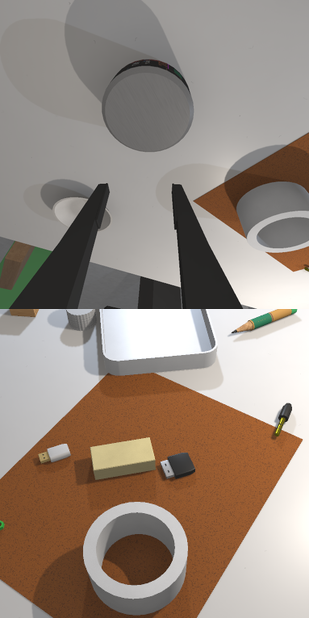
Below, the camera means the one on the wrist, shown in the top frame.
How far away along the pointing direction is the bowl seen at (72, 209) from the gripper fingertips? 0.114 m
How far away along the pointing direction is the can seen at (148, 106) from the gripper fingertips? 0.081 m
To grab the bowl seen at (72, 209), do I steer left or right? Left
